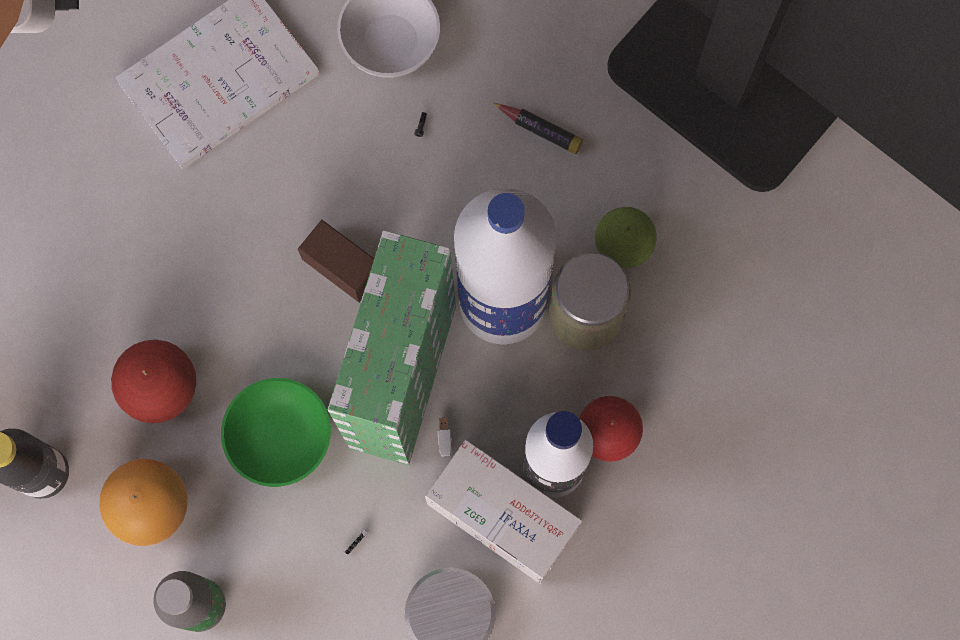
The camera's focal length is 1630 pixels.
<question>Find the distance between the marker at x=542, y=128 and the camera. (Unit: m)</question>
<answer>1.65m</answer>
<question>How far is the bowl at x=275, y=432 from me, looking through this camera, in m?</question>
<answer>1.59m</answer>
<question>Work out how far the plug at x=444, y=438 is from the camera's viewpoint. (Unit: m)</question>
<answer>1.58m</answer>
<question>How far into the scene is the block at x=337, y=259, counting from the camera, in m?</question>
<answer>1.59m</answer>
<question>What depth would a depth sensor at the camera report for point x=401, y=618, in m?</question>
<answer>1.56m</answer>
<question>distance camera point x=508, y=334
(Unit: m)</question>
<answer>1.57m</answer>
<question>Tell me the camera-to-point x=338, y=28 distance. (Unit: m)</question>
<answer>1.65m</answer>
